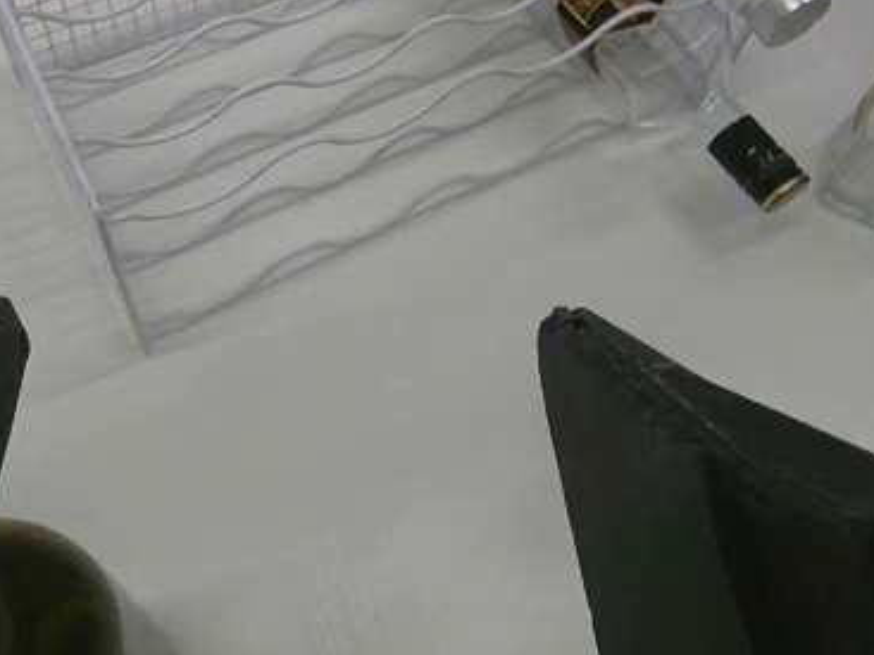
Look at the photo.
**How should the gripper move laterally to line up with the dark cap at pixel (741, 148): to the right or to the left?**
right

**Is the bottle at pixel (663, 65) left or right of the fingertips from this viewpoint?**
right

